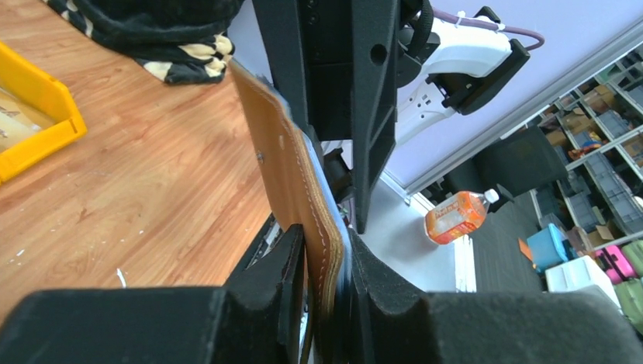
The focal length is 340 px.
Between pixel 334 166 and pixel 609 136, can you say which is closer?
pixel 334 166

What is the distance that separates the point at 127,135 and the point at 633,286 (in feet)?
13.73

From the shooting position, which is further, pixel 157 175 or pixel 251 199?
pixel 251 199

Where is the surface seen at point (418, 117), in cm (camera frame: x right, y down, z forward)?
(15.4, -10.2, 52.8)

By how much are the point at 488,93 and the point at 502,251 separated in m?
3.22

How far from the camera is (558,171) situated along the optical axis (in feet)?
7.19

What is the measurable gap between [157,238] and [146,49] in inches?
14.65

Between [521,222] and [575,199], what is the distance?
92.2 cm

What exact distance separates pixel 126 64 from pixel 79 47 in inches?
2.78

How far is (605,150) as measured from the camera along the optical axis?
4.24 meters

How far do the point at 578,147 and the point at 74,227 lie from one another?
577.3cm

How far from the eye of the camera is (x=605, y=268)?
3.33 metres

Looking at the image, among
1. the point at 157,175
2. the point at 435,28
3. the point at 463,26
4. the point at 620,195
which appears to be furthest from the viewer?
the point at 620,195

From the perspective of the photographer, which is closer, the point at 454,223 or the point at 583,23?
the point at 583,23

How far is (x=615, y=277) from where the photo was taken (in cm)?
319.6

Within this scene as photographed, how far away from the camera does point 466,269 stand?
0.95m

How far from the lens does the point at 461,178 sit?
2.46 metres

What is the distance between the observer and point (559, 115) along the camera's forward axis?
5.37 metres

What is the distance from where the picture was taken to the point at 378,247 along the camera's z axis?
0.77 meters

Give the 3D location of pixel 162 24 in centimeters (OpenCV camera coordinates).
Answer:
(-29.3, -29.0, 62.1)

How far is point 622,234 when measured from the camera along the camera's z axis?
3600mm

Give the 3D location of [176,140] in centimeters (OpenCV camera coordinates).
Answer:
(-25.4, -7.2, 59.0)

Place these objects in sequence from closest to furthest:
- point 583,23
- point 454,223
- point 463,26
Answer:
1. point 463,26
2. point 583,23
3. point 454,223
